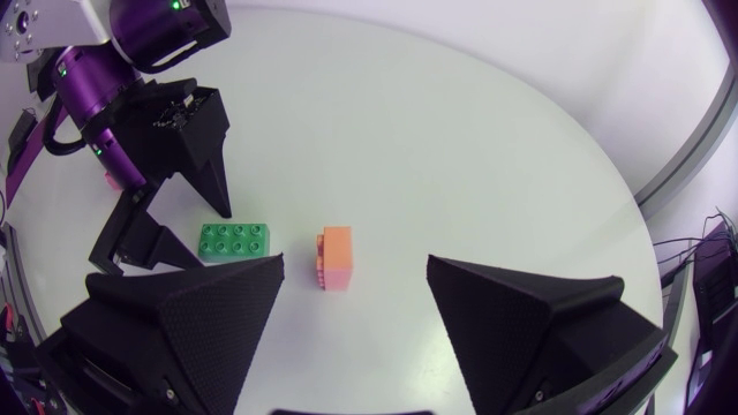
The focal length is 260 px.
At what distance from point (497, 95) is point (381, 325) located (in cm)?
44.9

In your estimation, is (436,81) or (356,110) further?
(436,81)

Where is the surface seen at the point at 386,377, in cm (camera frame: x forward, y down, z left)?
(17.4, 14.8, -2.2)

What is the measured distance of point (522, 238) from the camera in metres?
0.258

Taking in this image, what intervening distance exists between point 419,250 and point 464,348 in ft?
0.533

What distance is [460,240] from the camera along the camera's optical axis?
0.250 metres

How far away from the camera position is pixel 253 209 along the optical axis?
0.246 meters

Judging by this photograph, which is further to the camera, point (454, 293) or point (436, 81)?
point (436, 81)

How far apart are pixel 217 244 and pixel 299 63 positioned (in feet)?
1.105

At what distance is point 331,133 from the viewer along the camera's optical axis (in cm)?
31.4

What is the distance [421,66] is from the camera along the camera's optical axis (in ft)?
1.451

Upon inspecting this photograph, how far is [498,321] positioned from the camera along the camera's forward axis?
62 millimetres

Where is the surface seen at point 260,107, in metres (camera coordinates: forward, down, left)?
(0.331, -0.119, 0.137)

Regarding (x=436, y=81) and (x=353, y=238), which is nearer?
(x=353, y=238)

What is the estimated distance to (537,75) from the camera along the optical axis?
47.8cm

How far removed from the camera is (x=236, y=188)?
25.7cm

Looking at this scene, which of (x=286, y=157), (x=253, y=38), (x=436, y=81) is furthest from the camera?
(x=253, y=38)

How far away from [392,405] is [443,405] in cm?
4.5

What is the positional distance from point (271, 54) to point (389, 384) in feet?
1.697

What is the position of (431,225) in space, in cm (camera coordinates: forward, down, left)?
(25.7, 3.1, -7.3)

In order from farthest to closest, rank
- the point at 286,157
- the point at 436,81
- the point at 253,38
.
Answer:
the point at 253,38 → the point at 436,81 → the point at 286,157

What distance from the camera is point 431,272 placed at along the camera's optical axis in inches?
4.38
